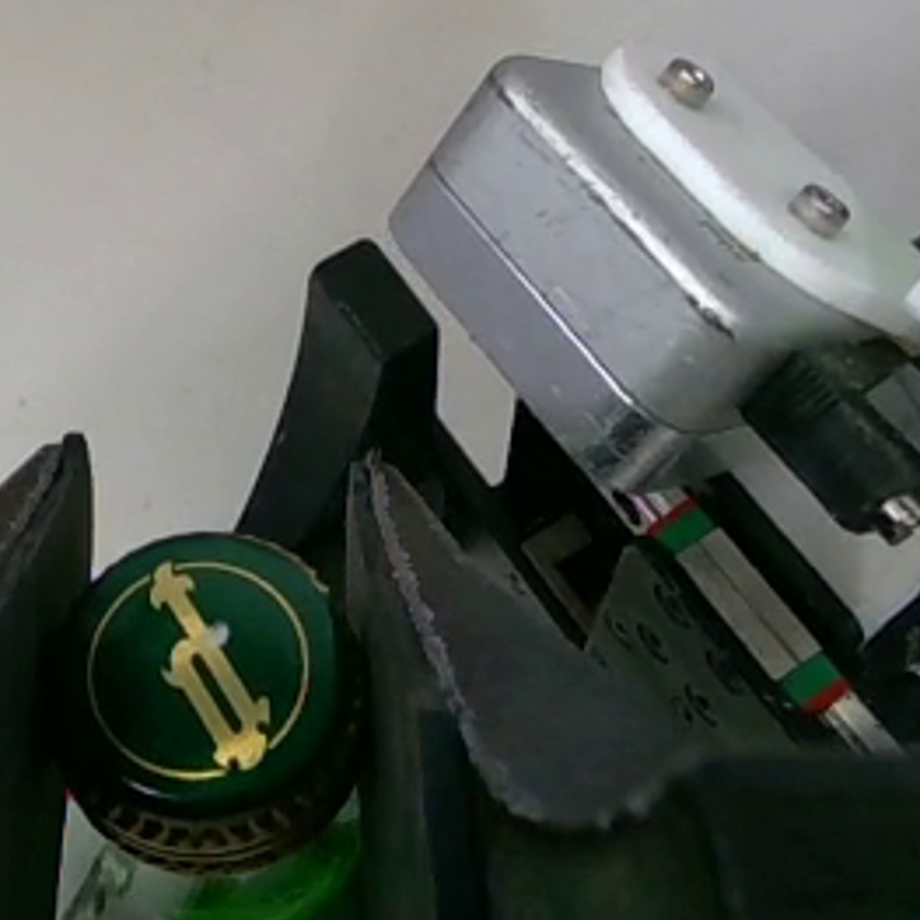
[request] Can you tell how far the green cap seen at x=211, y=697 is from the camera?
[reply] About 11.5 cm
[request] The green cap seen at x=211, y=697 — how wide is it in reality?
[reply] About 2.5 cm
